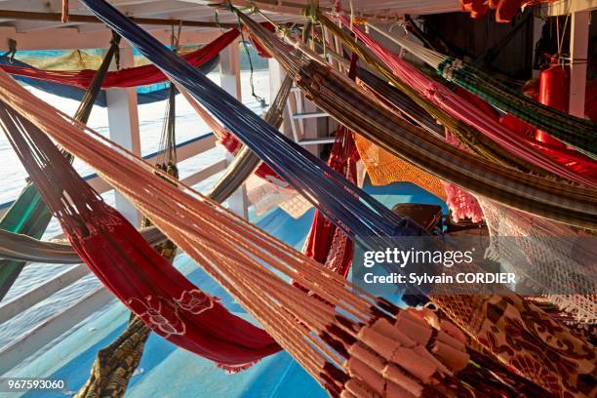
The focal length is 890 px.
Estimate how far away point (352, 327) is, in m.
2.908
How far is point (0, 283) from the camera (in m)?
4.349
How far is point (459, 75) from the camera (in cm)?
462.7
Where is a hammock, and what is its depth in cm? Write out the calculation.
Position in the image: (426, 145)
Edges: (239, 14), (593, 227)
Span in the image = sqrt((593 - 239)^2 + (227 - 14)^2) = 413 px
True span: about 161.4 cm
Distance = focal length * true span / span in the image = 890 * 161.4 / 413 = 347.8 cm
